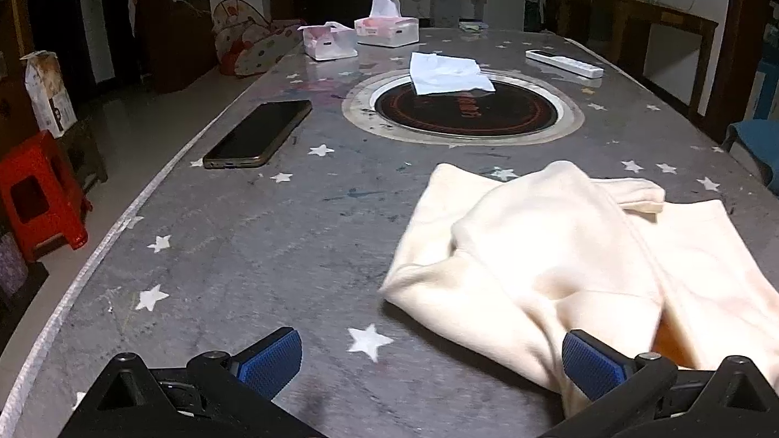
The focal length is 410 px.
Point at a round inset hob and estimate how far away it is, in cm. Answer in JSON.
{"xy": [465, 112], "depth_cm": 49.0}
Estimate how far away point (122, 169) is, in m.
1.80
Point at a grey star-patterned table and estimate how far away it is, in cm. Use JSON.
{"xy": [255, 243], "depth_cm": 27.7}
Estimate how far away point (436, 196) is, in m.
0.30
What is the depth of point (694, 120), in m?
2.18
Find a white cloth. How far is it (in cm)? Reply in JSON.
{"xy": [446, 74], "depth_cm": 59.6}
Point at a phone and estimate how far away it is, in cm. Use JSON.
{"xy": [258, 134], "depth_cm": 41.1}
